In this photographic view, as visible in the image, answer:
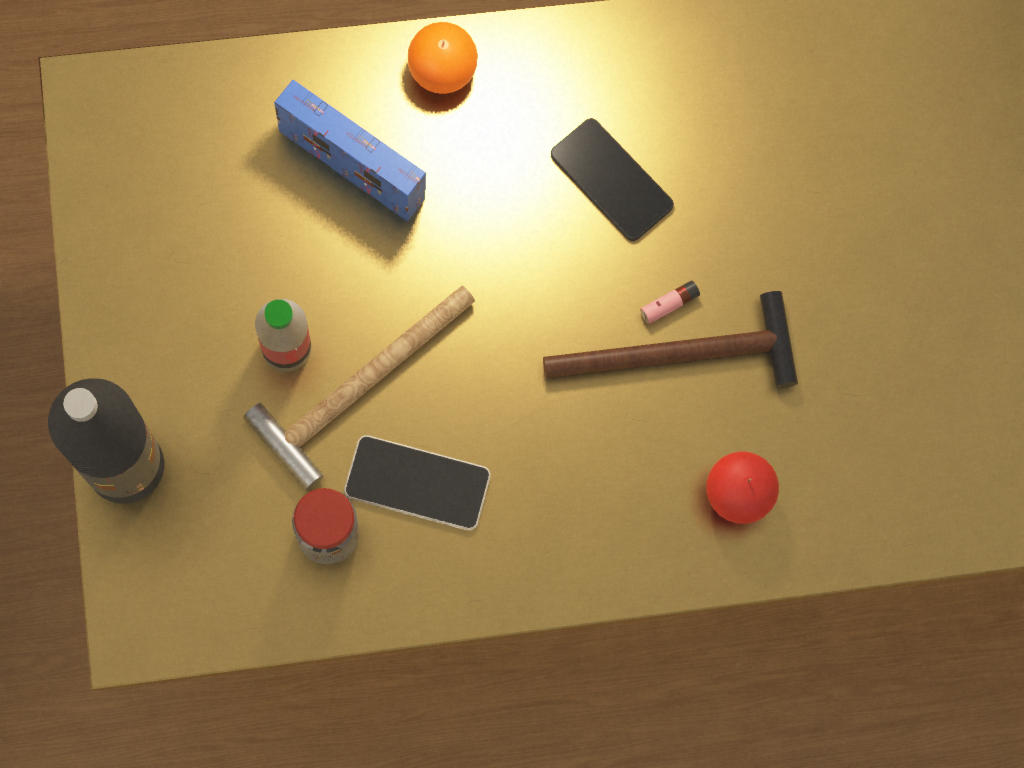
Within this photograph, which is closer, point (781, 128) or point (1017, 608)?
point (781, 128)

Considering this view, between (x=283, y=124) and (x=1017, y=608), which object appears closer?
(x=283, y=124)

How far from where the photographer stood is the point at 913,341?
221.6cm

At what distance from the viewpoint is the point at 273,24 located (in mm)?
2937

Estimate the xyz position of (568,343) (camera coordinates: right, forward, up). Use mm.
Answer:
(66, 2192, 47)

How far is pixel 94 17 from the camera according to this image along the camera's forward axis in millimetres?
2923

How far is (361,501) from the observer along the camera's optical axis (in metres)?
2.128

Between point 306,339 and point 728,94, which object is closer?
point 306,339

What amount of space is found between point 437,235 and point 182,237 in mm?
296

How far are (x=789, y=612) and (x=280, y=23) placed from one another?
1191 mm

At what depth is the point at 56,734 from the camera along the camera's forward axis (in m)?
2.665

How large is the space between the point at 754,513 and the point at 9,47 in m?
1.474

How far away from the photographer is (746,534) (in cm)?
215.0

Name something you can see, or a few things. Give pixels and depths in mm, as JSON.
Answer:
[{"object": "jar", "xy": [325, 526], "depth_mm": 2012}, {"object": "bottle", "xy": [106, 440], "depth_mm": 1876}]

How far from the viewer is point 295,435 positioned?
83.56 inches

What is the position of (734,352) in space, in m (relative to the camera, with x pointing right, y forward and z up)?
(0.257, 2.180, 0.036)

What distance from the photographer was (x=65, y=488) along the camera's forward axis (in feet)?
9.016

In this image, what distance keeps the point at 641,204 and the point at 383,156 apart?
315 mm
